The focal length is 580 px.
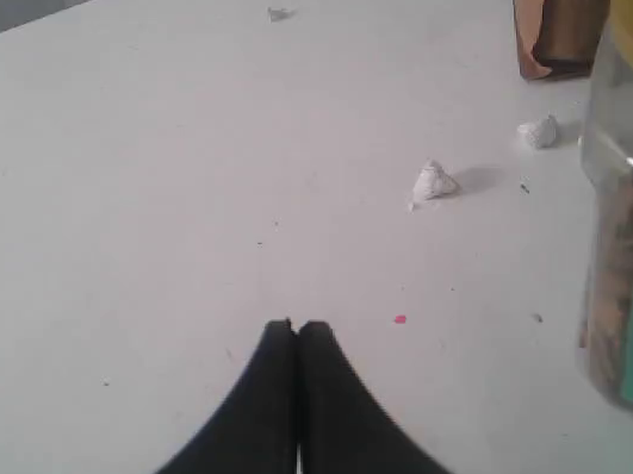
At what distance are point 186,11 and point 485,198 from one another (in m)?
0.389

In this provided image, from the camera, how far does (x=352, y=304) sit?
0.286m

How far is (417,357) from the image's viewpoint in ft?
0.853

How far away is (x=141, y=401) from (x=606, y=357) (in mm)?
201

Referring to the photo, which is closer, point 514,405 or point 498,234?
point 514,405

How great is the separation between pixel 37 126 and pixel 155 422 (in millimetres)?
326

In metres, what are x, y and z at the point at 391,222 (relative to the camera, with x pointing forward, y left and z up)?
(0.314, -0.040, 0.008)

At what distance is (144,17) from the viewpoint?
58.1 cm

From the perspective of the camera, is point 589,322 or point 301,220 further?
point 301,220

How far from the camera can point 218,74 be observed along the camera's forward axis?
465mm

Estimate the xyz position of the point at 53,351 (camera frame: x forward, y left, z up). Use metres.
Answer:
(0.319, 0.143, -0.062)

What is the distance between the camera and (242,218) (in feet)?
1.132

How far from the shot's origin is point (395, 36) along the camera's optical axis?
0.431 meters

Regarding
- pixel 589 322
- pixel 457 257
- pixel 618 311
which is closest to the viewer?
pixel 618 311

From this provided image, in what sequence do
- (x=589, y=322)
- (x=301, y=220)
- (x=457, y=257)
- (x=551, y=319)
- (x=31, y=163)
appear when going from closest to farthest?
(x=589, y=322), (x=551, y=319), (x=457, y=257), (x=301, y=220), (x=31, y=163)

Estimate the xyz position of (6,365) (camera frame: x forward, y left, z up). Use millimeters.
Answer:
(321, 170, -70)

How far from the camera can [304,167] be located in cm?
36.0

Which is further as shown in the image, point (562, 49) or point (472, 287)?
point (562, 49)

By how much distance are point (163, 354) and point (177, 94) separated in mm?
242

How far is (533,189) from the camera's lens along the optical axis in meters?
0.305

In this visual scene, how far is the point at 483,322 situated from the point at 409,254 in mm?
51

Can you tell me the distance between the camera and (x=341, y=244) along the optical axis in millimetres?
312

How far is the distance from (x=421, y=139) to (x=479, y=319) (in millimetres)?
127
